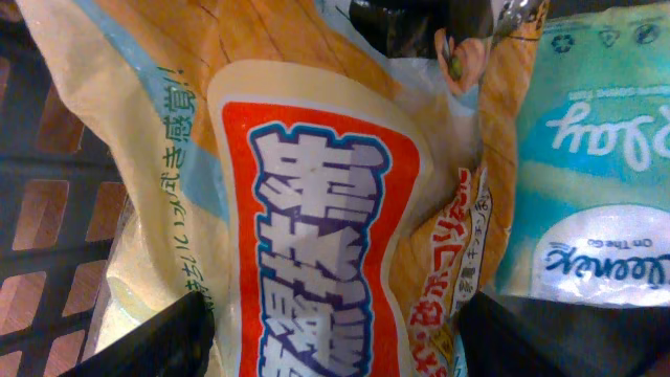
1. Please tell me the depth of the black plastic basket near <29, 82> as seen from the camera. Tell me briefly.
Estimated at 10.2 centimeters.
